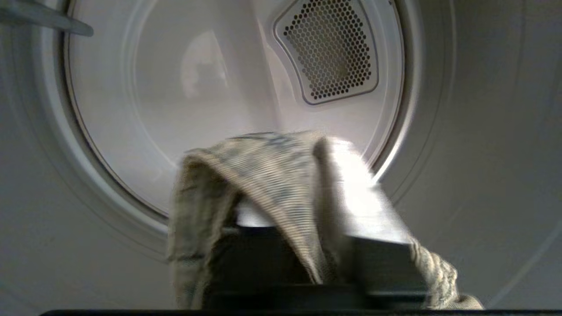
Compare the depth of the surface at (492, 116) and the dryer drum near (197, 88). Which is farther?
The dryer drum near (197, 88).
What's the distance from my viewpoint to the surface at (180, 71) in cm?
49.2 centimeters.
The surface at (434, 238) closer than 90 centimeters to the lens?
Yes.
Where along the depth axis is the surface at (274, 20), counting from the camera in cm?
49.5 centimeters.
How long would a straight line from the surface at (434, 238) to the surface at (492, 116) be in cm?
20.3 centimeters.
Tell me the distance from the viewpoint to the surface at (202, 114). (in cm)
51.3 centimeters.
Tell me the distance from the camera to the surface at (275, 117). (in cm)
54.7 centimeters.
